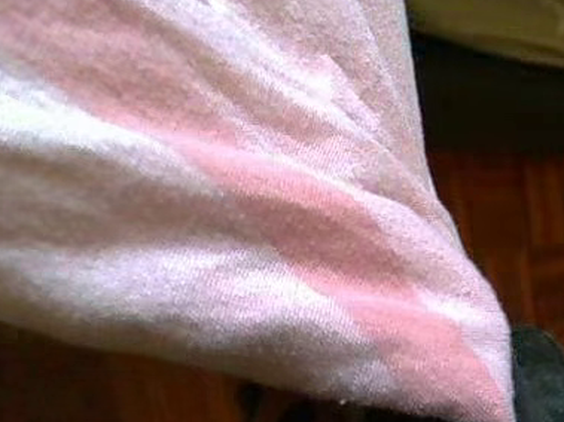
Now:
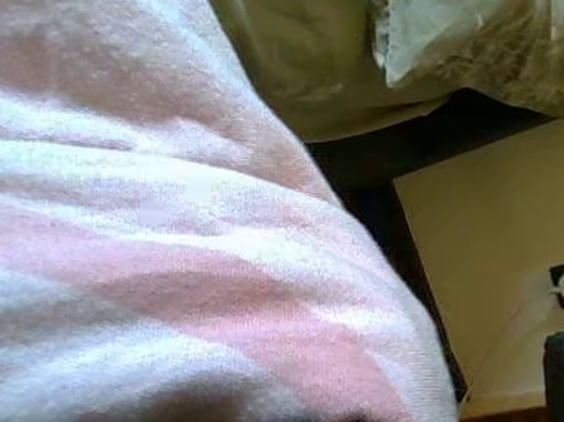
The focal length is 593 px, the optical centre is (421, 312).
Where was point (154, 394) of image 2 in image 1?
moved
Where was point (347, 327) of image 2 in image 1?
moved
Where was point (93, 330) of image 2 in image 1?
moved
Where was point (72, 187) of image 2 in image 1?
moved
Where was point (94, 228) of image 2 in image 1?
moved
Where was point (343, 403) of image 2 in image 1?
moved
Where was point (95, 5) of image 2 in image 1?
out of view
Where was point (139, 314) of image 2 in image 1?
moved
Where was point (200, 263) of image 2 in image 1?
moved
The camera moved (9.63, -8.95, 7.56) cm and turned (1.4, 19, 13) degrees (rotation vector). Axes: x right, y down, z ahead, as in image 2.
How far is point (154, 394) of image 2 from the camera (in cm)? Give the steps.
Match in image 1: it moved, so can't triangulate
Depth by eye ≈ 6.2 cm
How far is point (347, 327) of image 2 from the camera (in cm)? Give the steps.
Match in image 1: it moved, so can't triangulate
Depth by eye ≈ 7.3 cm
